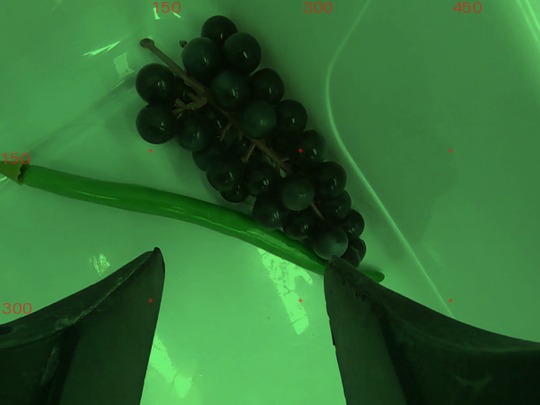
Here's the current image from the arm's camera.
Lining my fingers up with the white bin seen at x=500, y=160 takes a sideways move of 3 inches right.
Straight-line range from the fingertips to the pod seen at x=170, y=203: 3 inches.
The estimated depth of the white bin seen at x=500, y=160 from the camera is 5 inches.
